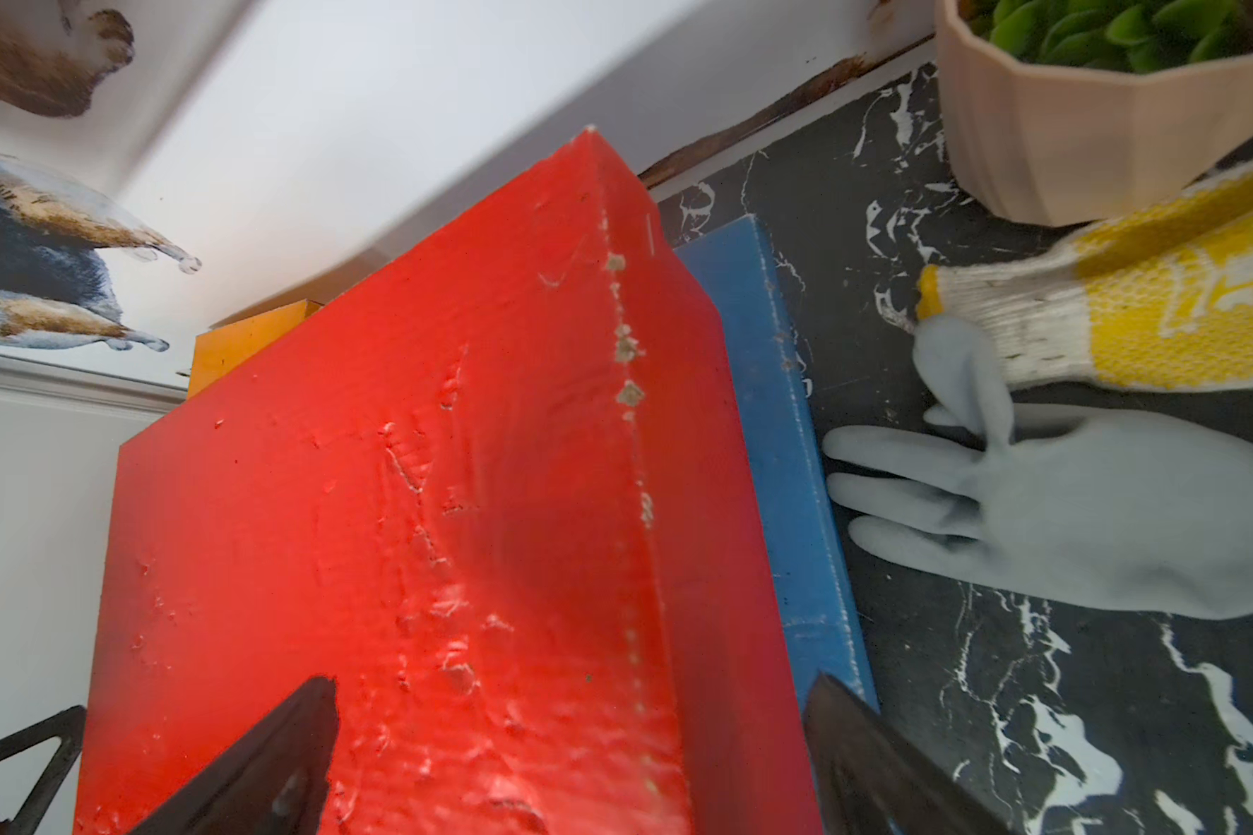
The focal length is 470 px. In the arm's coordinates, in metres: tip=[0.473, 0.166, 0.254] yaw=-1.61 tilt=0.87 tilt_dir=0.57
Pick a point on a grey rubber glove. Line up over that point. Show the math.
Grey rubber glove: pixel (1104, 507)
Where the gripper would land: (585, 695)
Gap right in the picture ≈ 0.130 m
Gap up in the picture ≈ 0.044 m
Picture right, in the arm's axes = (cos(yaw), sin(yaw)) = (cos(-1.61), sin(-1.61)) = (-0.039, -0.999)
Picture up, in the arm's axes = (-sin(yaw), cos(yaw)) = (0.999, -0.039)
Move = gap right × picture right + gap up × picture up = 0.130 × (-0.039, -0.999) + 0.044 × (0.999, -0.039) = (0.039, -0.132) m
New position = tip + move = (0.473, 0.166) + (0.039, -0.132) = (0.512, 0.034) m
Length of the move = √(0.039² + (-0.132)²) = 0.138 m
Lined up to begin with (within 0.02 m)? 0.138 ≥ 0.02, so no
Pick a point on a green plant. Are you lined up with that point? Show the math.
Green plant: pixel (1123, 37)
Where the gripper would land: (585, 695)
Gap right in the picture ≈ 0.135 m
Gap up in the picture ≈ 0.183 m
Picture right, in the arm's axes = (cos(yaw), sin(yaw)) = (cos(-1.61), sin(-1.61)) = (-0.039, -0.999)
Picture up, in the arm's axes = (-sin(yaw), cos(yaw)) = (0.999, -0.039)
Move = gap right × picture right + gap up × picture up = 0.135 × (-0.039, -0.999) + 0.183 × (0.999, -0.039) = (0.178, -0.142) m
New position = tip + move = (0.473, 0.166) + (0.178, -0.142) = (0.651, 0.024) m
Length of the move = √(0.178² + (-0.142)²) = 0.228 m
Lined up (within 0.02 m)? 0.228 ≥ 0.02, so no
